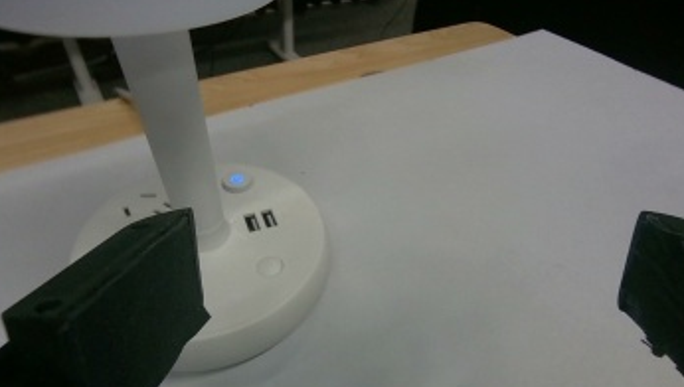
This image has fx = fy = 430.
1. Estimate the camera's range to the stem at pixel (172, 119). (in meters) Round it. Tell me briefly.
0.16 m or so.
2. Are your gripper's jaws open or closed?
Open, wide apart
3. Quick check: how far is the spot at pixel (222, 101) from the spot at pixel (216, 113)? (in meters) Round it. Tell me briefly.
0.02 m
4. Measure the stem at pixel (172, 119) to the lit blue button at pixel (238, 180), straight line. (in meters) Round it. Answer in a sentence.
They're about 0.08 m apart.
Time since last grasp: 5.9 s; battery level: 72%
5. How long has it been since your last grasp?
5.9 seconds
6. What distance is the lit blue button at pixel (238, 180) from the camera at? (in meters) Round it. Tell me briefly.
Roughly 0.24 m.
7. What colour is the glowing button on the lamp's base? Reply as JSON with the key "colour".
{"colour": "blue"}
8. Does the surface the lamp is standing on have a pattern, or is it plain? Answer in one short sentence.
The surface under the lamp is plain, with no pattern.
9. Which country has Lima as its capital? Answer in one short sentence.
Lima is the capital of Peru.
